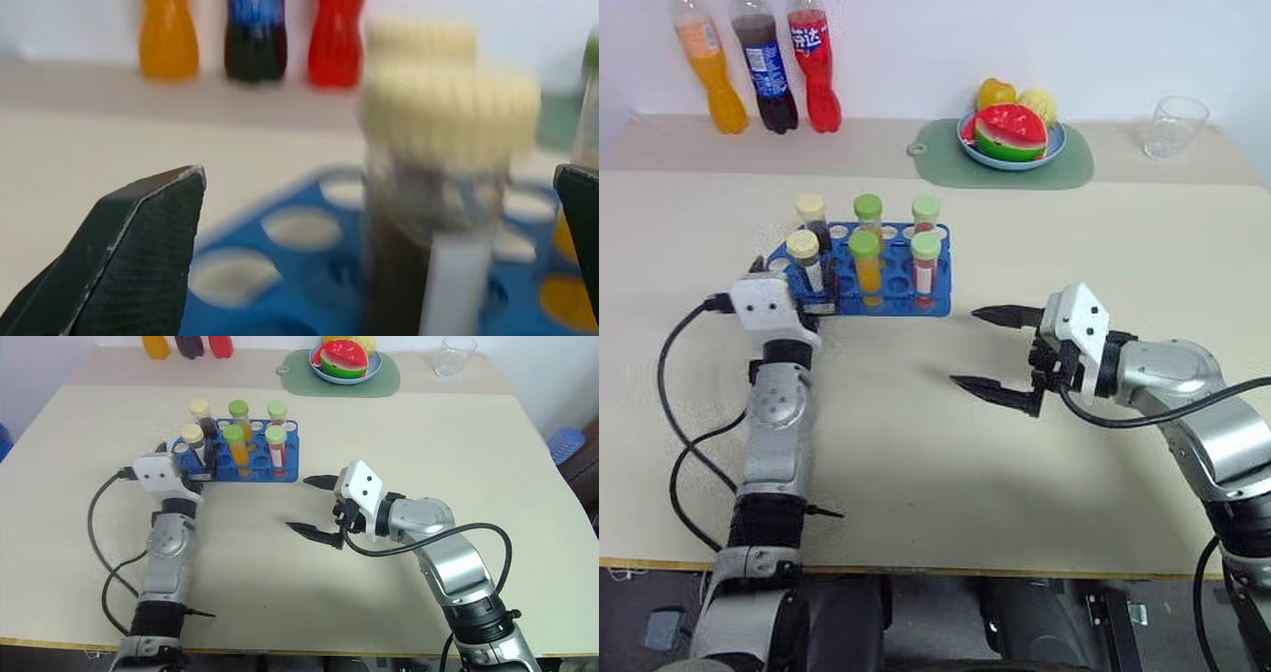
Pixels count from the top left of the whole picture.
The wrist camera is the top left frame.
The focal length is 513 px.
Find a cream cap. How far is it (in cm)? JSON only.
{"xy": [450, 114], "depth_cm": 9.8}
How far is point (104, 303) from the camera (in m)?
0.063
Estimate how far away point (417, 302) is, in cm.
11.2
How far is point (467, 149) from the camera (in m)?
0.099
